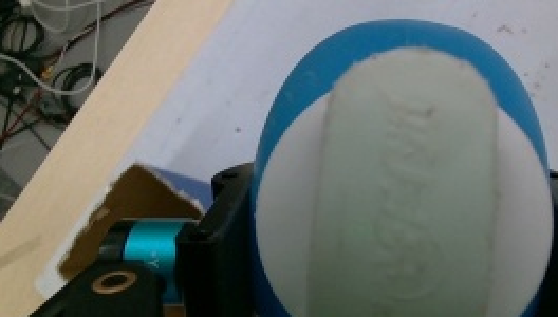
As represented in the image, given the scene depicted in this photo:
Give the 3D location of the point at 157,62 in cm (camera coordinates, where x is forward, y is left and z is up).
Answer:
(56.1, 13.7, 11.0)

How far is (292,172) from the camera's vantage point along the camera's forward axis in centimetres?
7.3

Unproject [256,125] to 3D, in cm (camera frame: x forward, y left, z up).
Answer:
(49.9, 2.2, 3.4)

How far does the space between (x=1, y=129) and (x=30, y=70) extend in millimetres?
187

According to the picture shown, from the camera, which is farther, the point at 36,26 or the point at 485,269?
the point at 36,26

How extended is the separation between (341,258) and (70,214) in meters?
0.554

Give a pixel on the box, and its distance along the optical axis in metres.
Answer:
[123, 208], 0.368 metres

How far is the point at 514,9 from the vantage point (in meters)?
0.442

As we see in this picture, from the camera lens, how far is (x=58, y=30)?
55.87 inches

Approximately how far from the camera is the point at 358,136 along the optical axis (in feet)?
0.216

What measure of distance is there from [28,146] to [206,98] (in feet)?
3.447

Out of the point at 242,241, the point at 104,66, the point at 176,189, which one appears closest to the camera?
the point at 242,241

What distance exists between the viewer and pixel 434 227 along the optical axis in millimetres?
64

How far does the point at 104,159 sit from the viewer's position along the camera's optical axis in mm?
560

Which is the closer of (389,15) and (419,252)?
(419,252)

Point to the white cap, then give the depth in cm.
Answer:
(402, 227), 6.4 cm

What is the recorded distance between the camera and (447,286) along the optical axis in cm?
6.4

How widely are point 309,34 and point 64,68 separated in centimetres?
109.1

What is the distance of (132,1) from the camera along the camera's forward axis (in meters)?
1.375
